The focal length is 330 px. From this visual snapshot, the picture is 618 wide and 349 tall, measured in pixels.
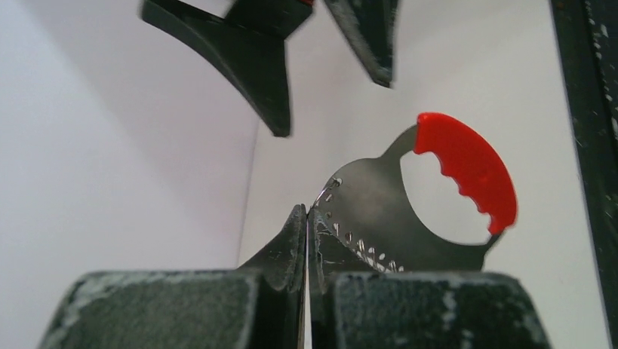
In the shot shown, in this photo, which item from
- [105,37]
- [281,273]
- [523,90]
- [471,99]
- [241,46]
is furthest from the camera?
[105,37]

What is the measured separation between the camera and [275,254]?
0.089 meters

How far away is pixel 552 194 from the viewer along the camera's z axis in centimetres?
36.0

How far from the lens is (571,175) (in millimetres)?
351

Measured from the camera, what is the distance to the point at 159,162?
0.751 m

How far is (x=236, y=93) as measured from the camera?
920 millimetres

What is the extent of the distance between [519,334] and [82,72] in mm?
848

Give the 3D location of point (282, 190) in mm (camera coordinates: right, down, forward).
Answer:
(-62, 37, 763)

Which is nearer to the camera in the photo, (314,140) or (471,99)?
(471,99)

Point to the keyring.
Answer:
(367,206)

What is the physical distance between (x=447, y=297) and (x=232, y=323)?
2.1 cm

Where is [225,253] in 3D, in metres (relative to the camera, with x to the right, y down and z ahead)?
(-0.209, 0.199, 0.817)

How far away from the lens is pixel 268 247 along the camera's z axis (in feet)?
0.316

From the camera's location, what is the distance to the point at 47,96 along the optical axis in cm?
63.3

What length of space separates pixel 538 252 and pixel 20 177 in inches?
32.06

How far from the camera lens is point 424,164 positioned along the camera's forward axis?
0.493 meters

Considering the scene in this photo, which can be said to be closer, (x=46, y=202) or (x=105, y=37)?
(x=46, y=202)
